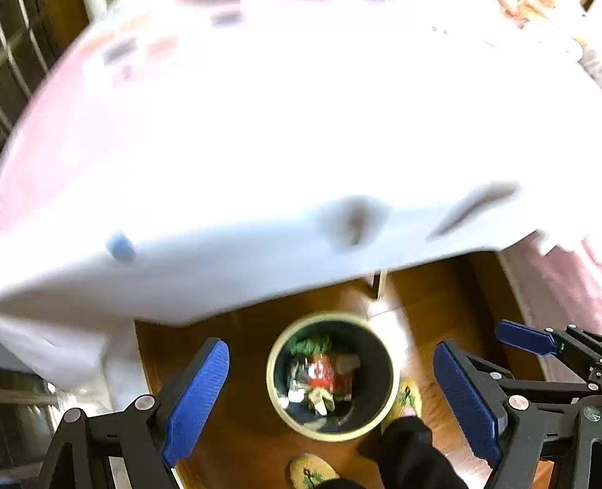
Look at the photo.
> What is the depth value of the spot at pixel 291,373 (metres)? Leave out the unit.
0.590
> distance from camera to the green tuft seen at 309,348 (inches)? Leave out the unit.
24.1
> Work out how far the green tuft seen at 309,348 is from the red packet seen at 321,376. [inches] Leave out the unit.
2.7
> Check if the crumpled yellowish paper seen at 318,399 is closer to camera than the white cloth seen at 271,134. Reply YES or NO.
NO
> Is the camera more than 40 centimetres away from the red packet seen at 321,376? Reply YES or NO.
YES
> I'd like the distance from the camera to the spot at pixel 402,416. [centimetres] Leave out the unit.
56.9
